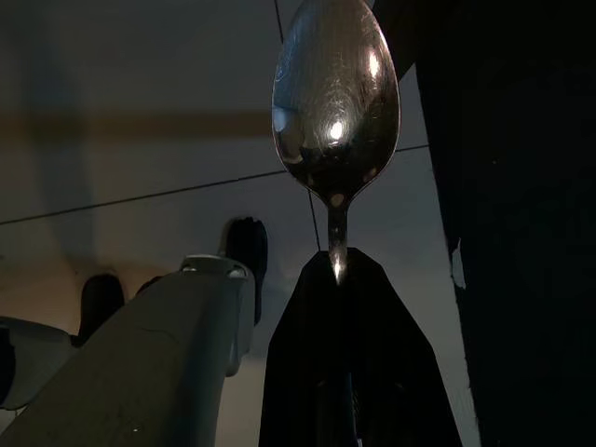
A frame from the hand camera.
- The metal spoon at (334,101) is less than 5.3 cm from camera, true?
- No
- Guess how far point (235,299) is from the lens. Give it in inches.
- 10.4 in, roughly.
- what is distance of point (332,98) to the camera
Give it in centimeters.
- Estimated at 10.6 cm.
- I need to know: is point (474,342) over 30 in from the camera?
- No
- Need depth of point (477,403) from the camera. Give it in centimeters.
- That's 64.8 cm.
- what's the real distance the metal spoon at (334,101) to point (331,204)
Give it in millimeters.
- Roughly 29 mm in a straight line.
